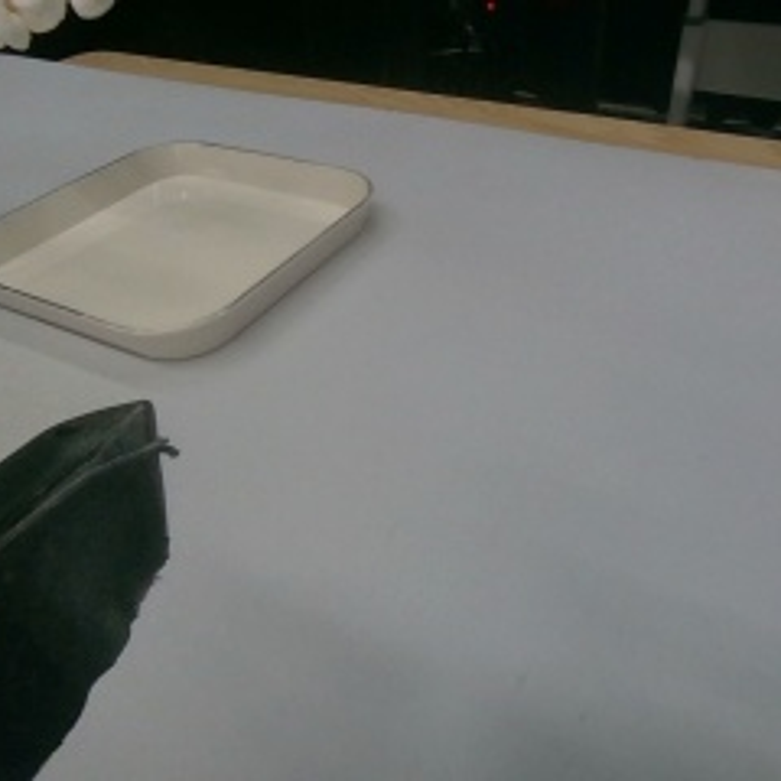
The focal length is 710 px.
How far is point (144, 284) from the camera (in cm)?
30.9
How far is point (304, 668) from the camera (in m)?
0.172
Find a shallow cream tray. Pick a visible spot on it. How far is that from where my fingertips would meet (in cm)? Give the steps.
Where the fingertips would meet: pixel (490, 431), depth ~ 11.2 cm
Shallow cream tray: pixel (151, 255), depth ~ 32.9 cm
Forward = object depth - fingertip depth = 32.9 - 11.2 = 21.7 cm
Right of the fingertips ~ -14.1 cm
Down from the fingertips ~ -6.9 cm
Total distance = sqrt(forward**2 + right**2 + down**2) = sqrt(21.7**2 + (-14.1)**2 + (-6.9)**2) = 26.8 cm
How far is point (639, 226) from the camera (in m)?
0.336
